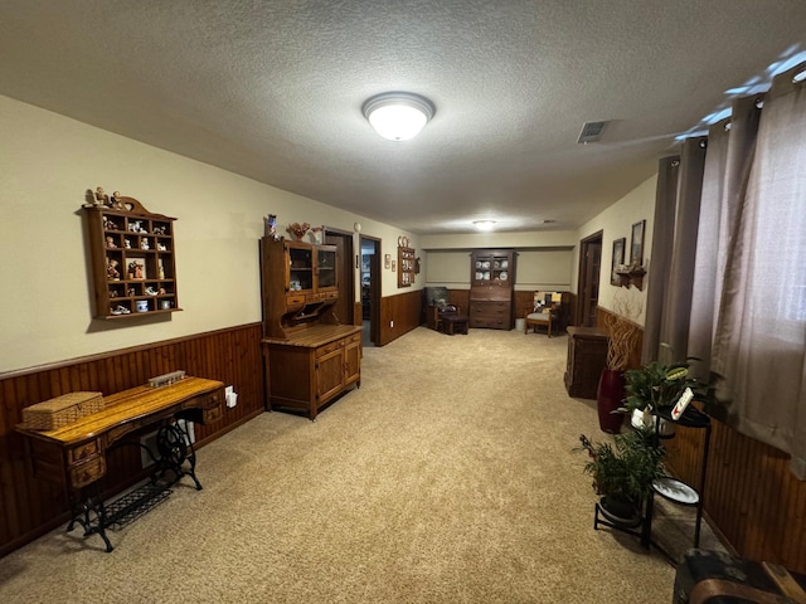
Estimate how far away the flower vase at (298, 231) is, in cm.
340.1
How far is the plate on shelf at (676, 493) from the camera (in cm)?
166.8
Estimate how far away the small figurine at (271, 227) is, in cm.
316.0
